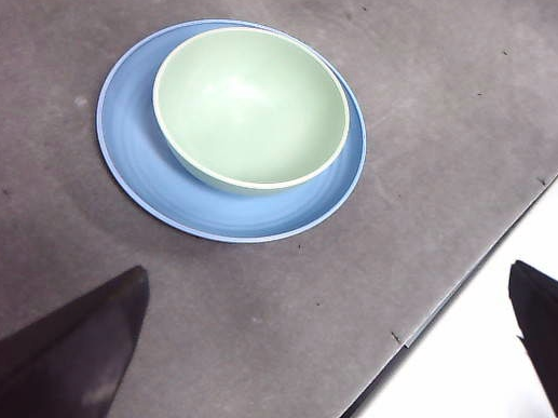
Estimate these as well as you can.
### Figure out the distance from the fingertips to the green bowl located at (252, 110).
About 296 millimeters.

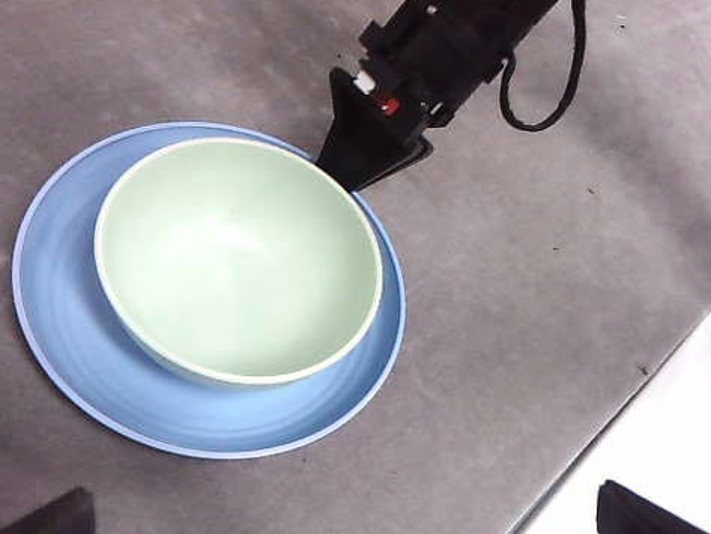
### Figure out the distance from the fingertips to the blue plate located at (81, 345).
About 273 millimeters.

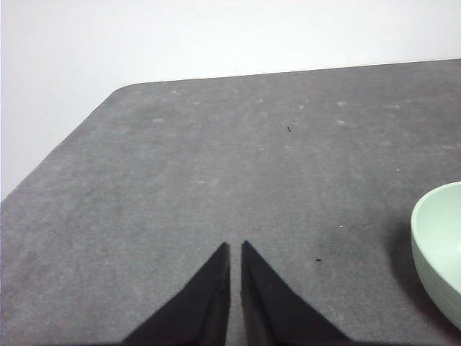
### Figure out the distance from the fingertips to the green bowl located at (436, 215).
About 187 millimeters.

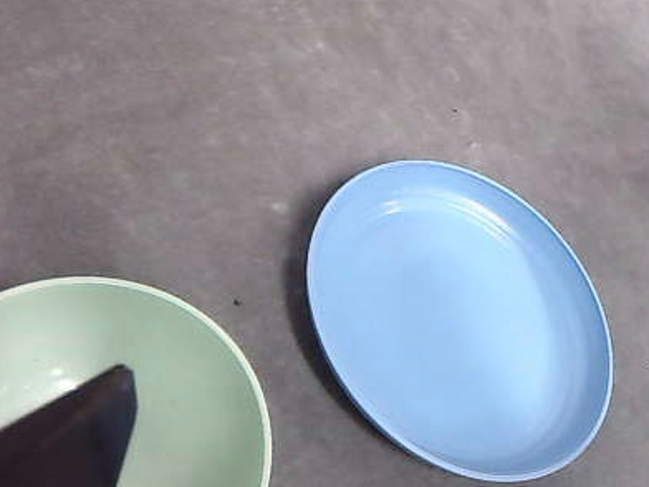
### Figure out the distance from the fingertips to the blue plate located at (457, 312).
About 333 millimeters.

